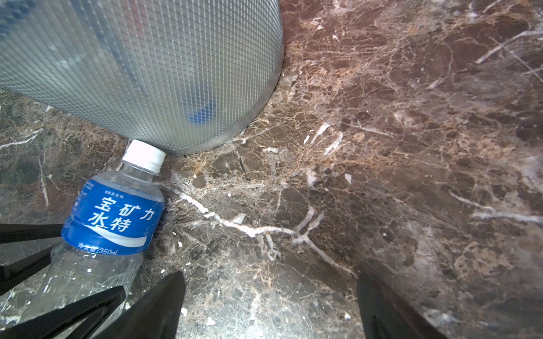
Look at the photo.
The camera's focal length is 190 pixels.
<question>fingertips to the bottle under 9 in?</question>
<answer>yep</answer>
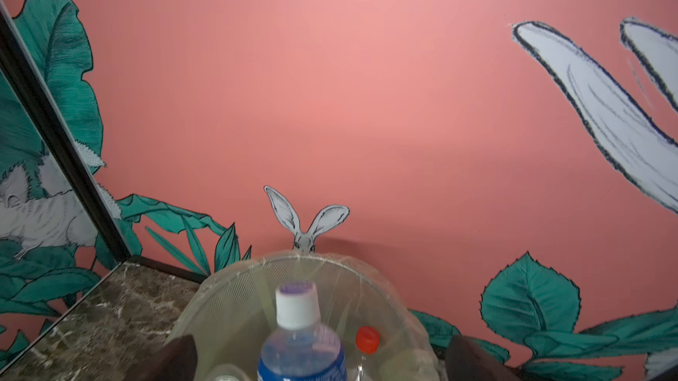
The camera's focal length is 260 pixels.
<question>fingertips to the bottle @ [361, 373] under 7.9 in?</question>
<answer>nope</answer>
